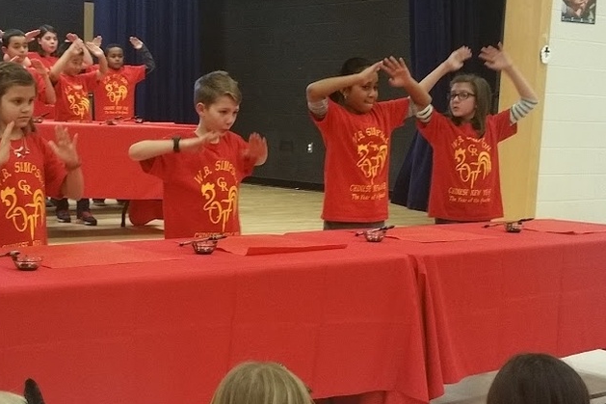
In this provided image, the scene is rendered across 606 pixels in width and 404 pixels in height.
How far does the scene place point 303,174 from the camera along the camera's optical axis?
1141cm

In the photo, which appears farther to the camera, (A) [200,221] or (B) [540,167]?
(B) [540,167]

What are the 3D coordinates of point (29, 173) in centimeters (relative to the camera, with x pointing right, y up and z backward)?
(-93, 10, -344)

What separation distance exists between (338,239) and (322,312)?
1.81ft

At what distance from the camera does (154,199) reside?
675 centimetres

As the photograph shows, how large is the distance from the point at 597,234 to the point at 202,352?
1895mm

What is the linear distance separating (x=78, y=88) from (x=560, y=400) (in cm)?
666

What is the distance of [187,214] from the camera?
3701mm

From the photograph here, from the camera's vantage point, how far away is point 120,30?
1058 cm

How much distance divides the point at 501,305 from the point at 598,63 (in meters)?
4.05

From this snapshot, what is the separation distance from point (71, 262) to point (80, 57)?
5.29 metres

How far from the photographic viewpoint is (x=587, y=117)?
23.3 ft

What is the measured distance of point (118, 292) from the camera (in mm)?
2588

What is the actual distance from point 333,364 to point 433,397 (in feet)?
1.39

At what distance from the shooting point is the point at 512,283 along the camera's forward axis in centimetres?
354

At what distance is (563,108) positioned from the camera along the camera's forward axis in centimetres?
693

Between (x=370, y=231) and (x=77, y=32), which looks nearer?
(x=370, y=231)

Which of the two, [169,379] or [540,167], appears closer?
[169,379]

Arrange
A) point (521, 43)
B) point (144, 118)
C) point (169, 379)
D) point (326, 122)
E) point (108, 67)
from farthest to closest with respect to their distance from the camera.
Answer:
point (144, 118) > point (108, 67) > point (521, 43) > point (326, 122) > point (169, 379)

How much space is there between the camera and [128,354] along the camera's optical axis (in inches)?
103

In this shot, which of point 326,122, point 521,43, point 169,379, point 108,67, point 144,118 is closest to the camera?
point 169,379

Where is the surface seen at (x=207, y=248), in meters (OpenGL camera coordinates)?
(-0.29, -0.14, -3.07)

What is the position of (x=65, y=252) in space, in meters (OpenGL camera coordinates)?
(-0.69, -0.15, -2.93)
